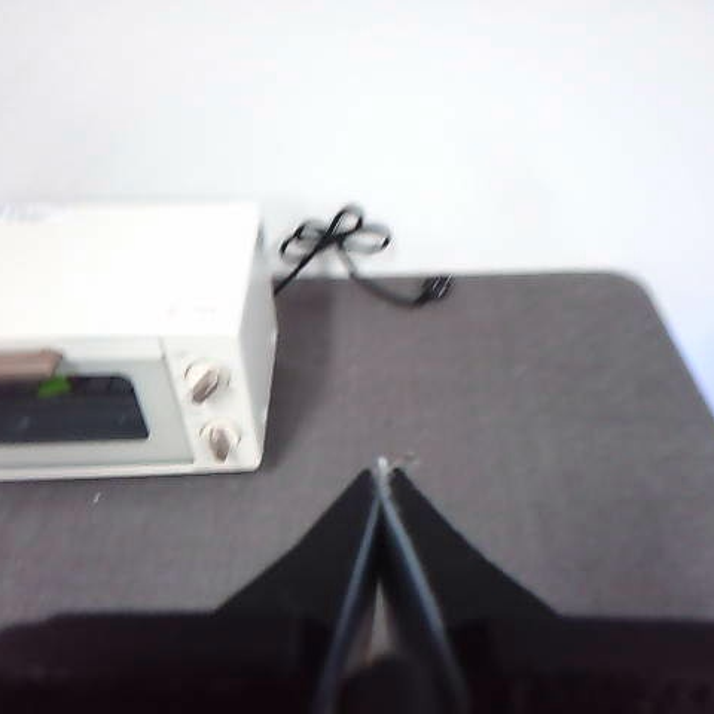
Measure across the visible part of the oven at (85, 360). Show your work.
True size ≈ 27.1 cm
Endpoints: (85, 205), (86, 476)
Size in the image = sqrt((86 - 85)^2 + (476 - 205)^2) = 271 px
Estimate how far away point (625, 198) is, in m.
0.900
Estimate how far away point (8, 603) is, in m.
0.582
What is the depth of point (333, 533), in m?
0.099
